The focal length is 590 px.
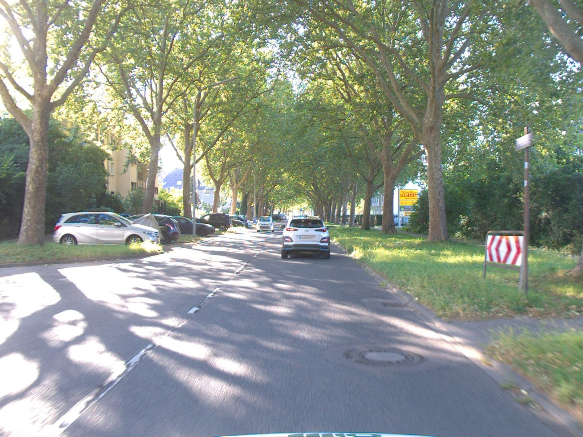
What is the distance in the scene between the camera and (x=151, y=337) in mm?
7569

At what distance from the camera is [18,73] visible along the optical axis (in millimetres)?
22053

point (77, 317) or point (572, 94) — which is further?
point (572, 94)

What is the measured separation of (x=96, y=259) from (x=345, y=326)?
12.7 metres

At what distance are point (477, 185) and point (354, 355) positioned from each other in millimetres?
35608

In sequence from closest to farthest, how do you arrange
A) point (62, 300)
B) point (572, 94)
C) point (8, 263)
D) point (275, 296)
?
point (62, 300) < point (275, 296) < point (572, 94) < point (8, 263)

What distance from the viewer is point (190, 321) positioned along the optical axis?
28.7ft

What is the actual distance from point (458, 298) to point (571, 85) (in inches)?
261

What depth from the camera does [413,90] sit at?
30.4 meters

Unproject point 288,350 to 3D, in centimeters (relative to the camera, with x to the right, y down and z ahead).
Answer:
(-4, 148, 696)

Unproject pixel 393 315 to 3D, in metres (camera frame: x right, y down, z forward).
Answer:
(1.70, 1.55, 9.78)

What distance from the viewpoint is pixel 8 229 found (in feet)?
96.1

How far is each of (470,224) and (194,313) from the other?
37.0 metres

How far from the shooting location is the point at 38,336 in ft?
24.6

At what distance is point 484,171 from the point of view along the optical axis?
133 ft

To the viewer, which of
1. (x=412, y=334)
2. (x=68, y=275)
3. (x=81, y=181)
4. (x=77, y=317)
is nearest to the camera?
(x=412, y=334)

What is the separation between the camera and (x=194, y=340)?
7464mm

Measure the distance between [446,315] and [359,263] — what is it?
1043 centimetres

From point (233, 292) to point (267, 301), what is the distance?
1.30 metres

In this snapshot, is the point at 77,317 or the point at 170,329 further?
the point at 77,317

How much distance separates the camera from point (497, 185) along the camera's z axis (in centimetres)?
3632

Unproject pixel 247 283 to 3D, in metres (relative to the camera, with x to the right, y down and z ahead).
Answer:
(-1.03, 1.46, 13.82)

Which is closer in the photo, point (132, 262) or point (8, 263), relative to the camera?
point (8, 263)
